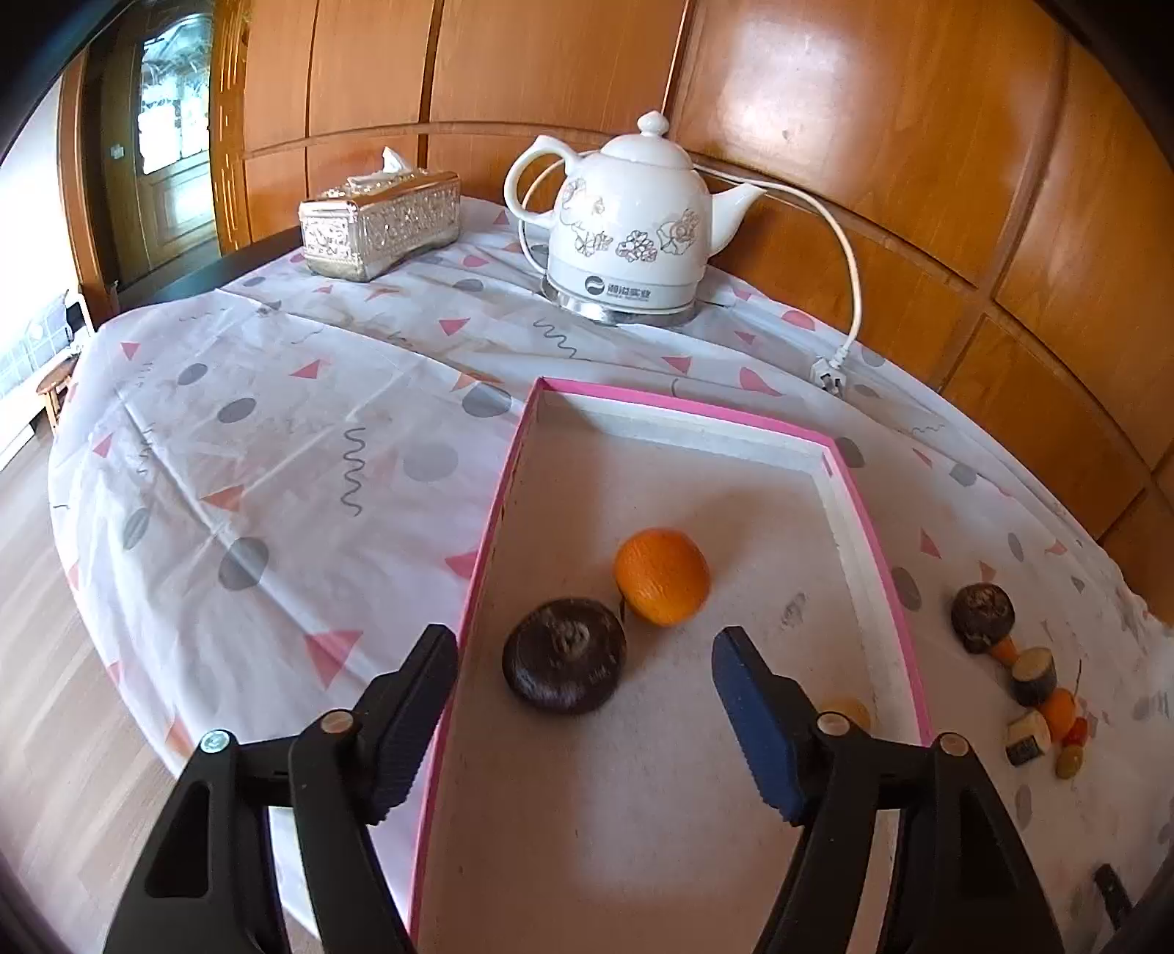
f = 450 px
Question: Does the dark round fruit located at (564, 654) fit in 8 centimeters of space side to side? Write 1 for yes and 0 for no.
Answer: 1

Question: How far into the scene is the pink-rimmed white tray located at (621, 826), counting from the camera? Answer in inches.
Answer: 5.0 inches

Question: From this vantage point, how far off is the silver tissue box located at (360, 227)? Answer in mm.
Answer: 343 millimeters

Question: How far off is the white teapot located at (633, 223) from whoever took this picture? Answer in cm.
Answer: 30.2 centimeters

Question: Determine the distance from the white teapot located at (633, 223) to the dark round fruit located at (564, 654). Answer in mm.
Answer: 320 millimeters

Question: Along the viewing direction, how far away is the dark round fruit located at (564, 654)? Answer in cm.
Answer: 14.5 centimeters

